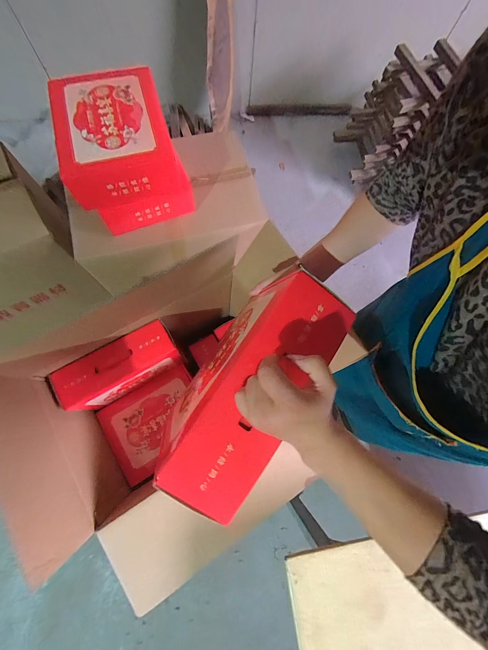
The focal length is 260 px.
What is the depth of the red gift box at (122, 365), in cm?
81.8
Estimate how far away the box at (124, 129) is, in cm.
71.5
